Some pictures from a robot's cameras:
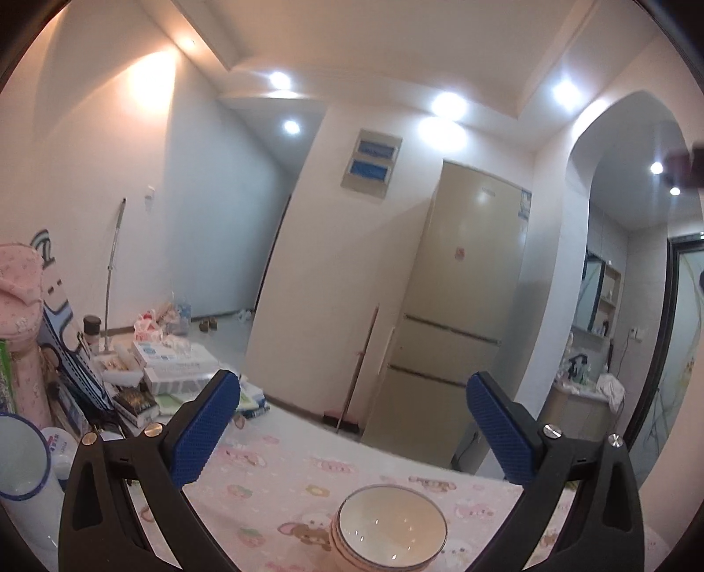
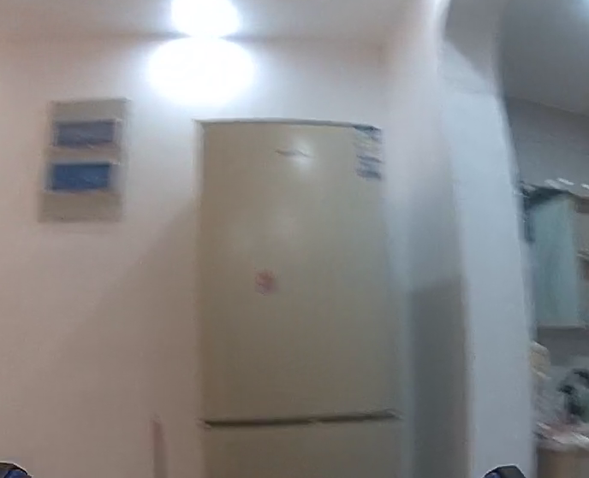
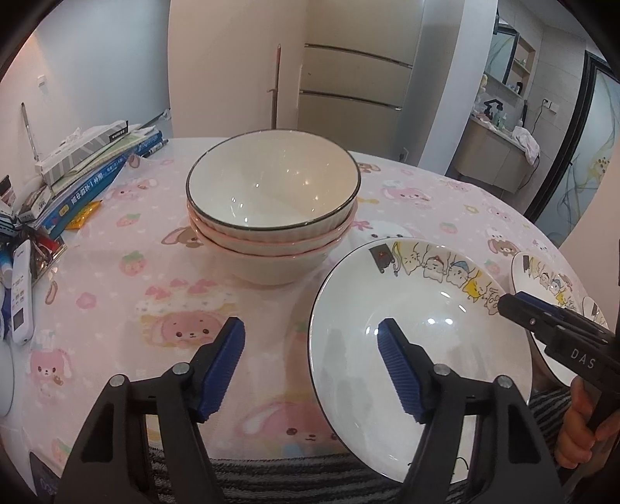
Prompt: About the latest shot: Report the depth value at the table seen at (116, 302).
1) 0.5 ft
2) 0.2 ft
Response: 1) 0.5 ft

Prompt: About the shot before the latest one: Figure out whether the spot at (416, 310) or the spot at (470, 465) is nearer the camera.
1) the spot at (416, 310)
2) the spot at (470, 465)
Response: 2) the spot at (470, 465)

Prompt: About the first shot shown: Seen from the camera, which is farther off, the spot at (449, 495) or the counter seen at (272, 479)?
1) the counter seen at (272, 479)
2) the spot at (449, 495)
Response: 2) the spot at (449, 495)

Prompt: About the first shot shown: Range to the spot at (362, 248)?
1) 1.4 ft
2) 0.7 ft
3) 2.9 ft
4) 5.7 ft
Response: 4) 5.7 ft

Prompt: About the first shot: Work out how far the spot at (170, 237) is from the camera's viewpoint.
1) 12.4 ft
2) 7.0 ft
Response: 2) 7.0 ft

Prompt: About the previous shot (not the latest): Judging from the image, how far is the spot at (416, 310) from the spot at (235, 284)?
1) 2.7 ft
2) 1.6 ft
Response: 1) 2.7 ft

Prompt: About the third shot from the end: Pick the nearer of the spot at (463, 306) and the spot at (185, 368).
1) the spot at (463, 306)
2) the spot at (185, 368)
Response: 2) the spot at (185, 368)

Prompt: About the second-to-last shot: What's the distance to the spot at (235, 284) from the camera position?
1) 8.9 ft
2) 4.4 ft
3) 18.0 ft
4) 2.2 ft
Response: 2) 4.4 ft

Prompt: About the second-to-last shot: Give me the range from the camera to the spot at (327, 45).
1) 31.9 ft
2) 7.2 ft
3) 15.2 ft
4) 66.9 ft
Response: 2) 7.2 ft

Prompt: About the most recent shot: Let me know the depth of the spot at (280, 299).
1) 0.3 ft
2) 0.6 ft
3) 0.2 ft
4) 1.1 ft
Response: 2) 0.6 ft

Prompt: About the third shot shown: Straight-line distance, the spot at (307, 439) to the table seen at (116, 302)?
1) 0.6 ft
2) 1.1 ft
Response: 1) 0.6 ft

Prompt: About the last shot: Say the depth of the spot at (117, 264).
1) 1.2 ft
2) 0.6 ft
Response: 2) 0.6 ft

